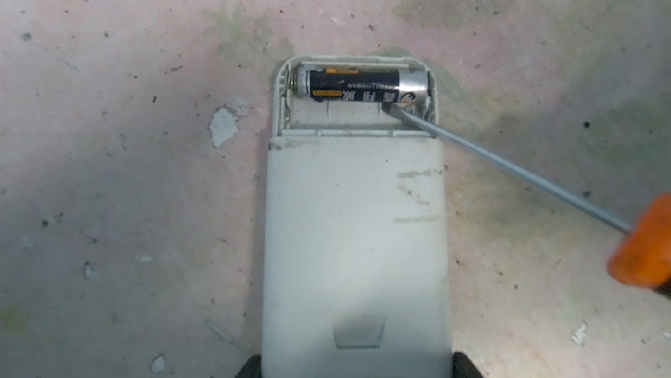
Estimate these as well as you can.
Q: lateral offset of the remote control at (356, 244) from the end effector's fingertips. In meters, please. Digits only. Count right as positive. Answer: +0.001
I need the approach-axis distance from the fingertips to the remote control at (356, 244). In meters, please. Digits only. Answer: 0.009
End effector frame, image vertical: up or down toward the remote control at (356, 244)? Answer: up
